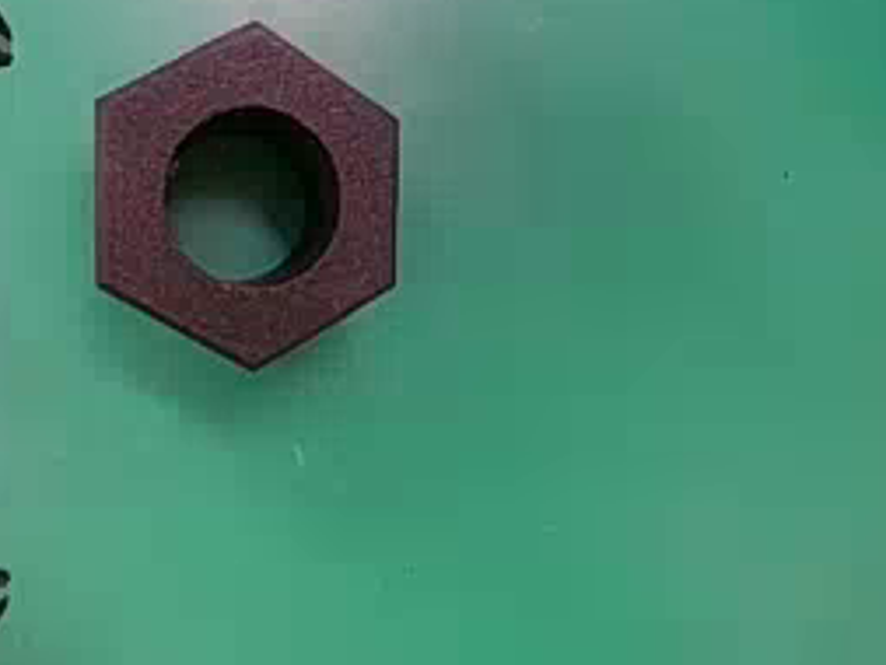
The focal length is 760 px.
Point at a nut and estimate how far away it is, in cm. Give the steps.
Position in the image: (243, 82)
Endpoints: (248, 26), (248, 369)
Size in pixels = 369 − 26 = 343 px
Physical size ≈ 9.7 cm
Distance = focal length × physical size / size in pixels = 760 × 9.7 / 343 = 21.5 cm
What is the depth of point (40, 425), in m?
0.25
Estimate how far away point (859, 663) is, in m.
0.36
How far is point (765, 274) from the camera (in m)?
0.33
